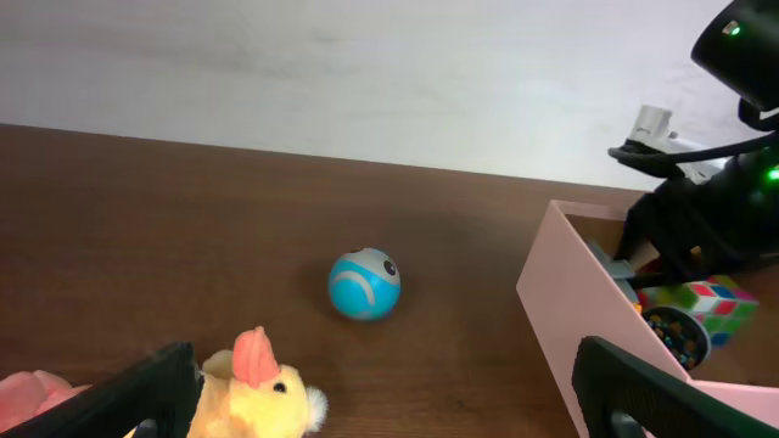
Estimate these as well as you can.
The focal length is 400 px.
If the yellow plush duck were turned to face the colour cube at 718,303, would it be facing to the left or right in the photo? Right.
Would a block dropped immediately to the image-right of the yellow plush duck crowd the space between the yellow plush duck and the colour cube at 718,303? Yes.
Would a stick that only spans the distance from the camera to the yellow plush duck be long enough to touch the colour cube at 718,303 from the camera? No.
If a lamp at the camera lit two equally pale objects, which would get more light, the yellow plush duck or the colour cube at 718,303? The yellow plush duck.
